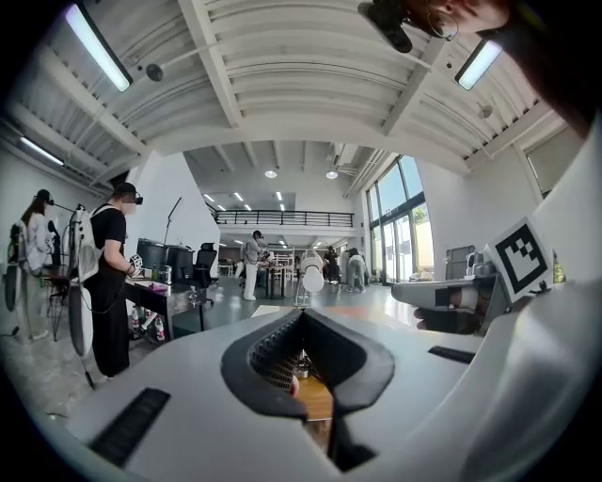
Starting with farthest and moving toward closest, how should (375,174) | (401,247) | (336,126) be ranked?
(375,174), (401,247), (336,126)

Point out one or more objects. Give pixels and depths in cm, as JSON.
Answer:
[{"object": "lamp", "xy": [312, 275], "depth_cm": 32.5}]

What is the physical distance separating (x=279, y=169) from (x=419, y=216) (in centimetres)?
665.1

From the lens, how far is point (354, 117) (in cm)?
141.8

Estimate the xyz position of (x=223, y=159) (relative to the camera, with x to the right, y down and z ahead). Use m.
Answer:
(-3.734, -3.843, 5.817)

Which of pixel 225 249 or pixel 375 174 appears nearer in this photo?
pixel 375 174

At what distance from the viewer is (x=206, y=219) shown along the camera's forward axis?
394.8 centimetres

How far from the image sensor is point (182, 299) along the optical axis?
875mm

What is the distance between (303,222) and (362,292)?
4355mm

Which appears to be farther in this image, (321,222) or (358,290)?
(321,222)

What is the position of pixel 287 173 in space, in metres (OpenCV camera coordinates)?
(-0.724, -3.518, 7.191)

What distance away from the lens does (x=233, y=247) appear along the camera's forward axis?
276.28 inches

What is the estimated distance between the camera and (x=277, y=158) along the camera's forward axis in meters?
6.343

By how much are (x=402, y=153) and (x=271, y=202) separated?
21.717 ft

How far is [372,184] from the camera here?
5.937 metres

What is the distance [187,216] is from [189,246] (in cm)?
73.8

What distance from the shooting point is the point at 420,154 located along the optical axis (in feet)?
4.984

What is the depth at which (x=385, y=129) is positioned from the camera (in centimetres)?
142.0
